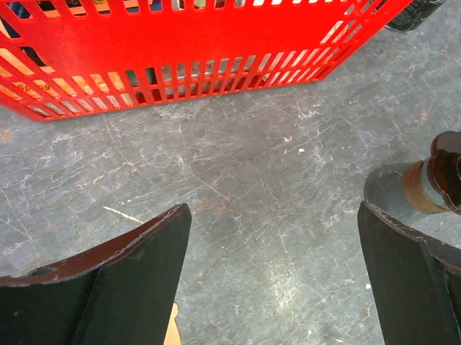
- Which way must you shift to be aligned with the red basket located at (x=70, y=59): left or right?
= left
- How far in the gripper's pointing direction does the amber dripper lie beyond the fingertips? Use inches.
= 4.5
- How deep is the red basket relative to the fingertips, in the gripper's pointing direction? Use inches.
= 5.9
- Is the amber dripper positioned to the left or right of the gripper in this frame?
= right
